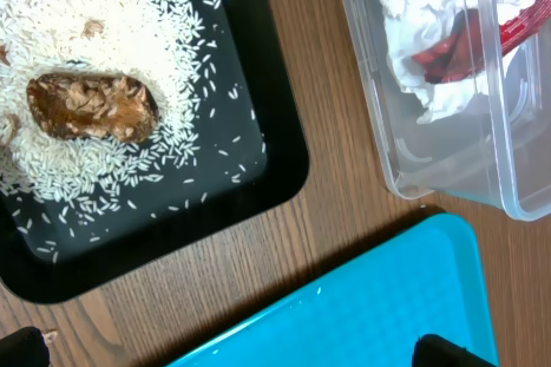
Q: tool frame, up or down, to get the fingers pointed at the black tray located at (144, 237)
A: Move the gripper down.
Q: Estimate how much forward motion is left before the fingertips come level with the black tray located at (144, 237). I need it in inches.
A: 5.7 in ahead.
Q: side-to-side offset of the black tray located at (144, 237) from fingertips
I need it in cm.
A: About 5.7 cm left.
